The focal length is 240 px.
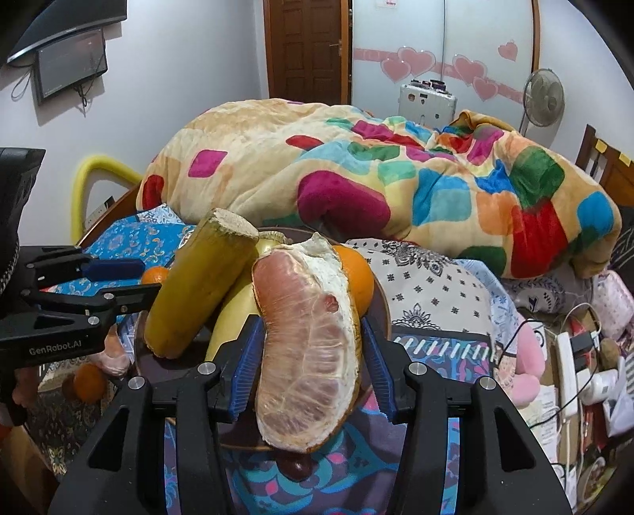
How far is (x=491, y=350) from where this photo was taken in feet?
0.499

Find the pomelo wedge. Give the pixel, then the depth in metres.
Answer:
(309, 340), 0.108 metres

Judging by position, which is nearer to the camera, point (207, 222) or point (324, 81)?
point (207, 222)

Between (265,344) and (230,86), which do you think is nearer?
(265,344)

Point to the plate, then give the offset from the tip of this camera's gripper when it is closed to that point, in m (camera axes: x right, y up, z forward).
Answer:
(382, 301), offset (0.052, 0.009, 0.042)

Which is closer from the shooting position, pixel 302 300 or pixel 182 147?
pixel 302 300

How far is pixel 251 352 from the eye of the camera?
92 mm

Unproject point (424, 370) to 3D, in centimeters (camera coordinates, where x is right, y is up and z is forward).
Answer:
(4.0, -3.7, 7.3)

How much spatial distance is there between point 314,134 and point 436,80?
4.350 feet

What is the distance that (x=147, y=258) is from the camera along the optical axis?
24.6 centimetres

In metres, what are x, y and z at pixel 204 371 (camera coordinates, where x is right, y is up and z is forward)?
(-0.036, -0.037, 0.073)

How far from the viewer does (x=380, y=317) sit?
163 millimetres

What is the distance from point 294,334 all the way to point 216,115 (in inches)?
28.30

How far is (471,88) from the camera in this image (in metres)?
1.157

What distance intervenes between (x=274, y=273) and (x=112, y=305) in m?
0.101

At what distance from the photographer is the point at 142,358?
0.450ft

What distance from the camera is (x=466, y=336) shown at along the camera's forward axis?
0.535 feet

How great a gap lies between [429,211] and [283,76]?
2518mm

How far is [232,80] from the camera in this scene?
169.5 cm
